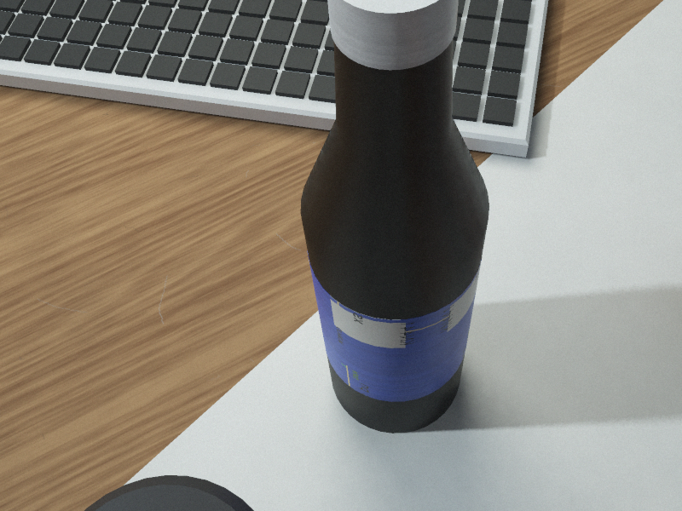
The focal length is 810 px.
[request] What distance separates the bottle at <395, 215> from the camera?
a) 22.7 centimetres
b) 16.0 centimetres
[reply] a
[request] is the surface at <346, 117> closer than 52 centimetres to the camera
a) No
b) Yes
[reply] b
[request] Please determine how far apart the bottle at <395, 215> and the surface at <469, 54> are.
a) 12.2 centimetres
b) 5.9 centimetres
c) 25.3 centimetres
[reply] c
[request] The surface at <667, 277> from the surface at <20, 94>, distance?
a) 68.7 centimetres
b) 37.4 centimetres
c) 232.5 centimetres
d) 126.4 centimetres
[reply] b
